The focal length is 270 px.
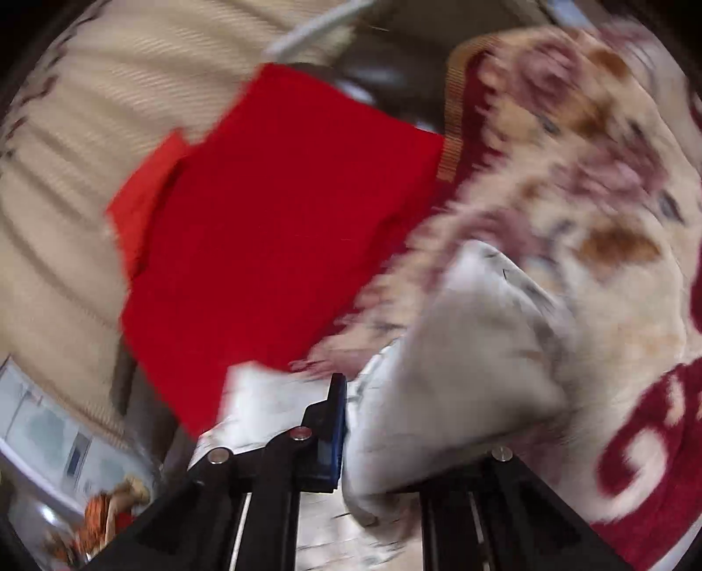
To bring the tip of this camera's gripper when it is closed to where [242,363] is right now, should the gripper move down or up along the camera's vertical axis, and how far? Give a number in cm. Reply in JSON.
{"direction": "down", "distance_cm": 7.6}

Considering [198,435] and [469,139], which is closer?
[469,139]

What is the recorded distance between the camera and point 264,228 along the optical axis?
446 mm

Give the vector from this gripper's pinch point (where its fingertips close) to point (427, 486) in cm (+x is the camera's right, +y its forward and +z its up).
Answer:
(1.8, -7.1, -1.2)

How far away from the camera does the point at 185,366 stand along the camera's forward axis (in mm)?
528

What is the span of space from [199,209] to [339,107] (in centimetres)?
34.9

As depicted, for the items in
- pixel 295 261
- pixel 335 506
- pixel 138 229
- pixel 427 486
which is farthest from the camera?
pixel 138 229

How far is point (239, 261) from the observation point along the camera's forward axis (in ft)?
1.526

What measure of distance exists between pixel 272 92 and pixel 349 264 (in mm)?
424

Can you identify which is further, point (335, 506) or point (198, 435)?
point (198, 435)

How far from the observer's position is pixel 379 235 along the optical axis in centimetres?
39.5

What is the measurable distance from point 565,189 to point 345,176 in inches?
12.98

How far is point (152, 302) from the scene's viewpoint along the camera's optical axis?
1.794 ft

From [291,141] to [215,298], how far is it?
0.337 metres

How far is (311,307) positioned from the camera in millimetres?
432

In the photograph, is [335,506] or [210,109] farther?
[210,109]

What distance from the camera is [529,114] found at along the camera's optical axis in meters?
0.223

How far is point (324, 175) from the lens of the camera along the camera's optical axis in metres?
0.413

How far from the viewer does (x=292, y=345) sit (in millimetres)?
446

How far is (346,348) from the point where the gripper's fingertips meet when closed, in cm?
17.6

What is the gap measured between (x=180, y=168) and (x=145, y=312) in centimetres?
37.9

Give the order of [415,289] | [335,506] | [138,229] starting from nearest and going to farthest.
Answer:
1. [335,506]
2. [415,289]
3. [138,229]

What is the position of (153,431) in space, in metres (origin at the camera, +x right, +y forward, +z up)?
(-0.681, 0.649, -0.425)

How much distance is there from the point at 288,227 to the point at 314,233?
51 mm

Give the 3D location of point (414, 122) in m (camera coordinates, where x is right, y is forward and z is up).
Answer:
(0.102, 0.372, 0.309)

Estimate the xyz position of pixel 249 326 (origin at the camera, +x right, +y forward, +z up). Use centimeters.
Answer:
(-19.4, 47.2, -3.9)

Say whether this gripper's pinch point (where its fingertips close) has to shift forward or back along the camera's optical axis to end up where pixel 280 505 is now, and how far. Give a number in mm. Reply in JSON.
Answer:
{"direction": "back", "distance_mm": 84}
